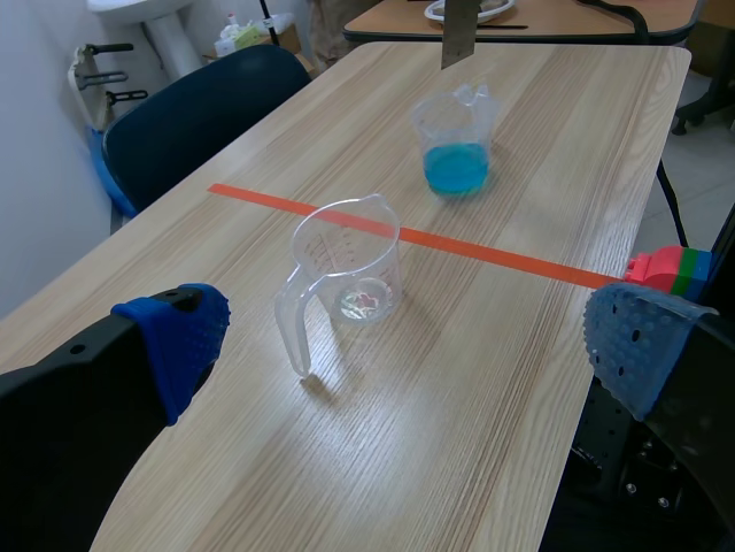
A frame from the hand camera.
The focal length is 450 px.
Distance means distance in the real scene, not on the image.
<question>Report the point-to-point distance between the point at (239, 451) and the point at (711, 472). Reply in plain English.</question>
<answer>Straight-line distance, the point at (239, 451) to the point at (711, 472): 33.5 centimeters.</answer>
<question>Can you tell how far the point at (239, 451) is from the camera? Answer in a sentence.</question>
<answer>Seen from the camera, the point at (239, 451) lies at a depth of 35.2 centimeters.</answer>
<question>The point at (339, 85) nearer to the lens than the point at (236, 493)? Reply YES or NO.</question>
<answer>NO</answer>
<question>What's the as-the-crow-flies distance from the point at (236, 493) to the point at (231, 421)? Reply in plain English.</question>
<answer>Straight-line distance, the point at (236, 493) to the point at (231, 421): 6.1 centimeters.</answer>
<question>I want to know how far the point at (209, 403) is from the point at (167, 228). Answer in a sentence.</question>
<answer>The point at (209, 403) and the point at (167, 228) are 29.8 centimeters apart.</answer>
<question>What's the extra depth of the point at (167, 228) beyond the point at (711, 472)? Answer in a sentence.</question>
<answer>The front-to-back separation from the point at (711, 472) back to the point at (167, 228) is 51.5 centimeters.</answer>
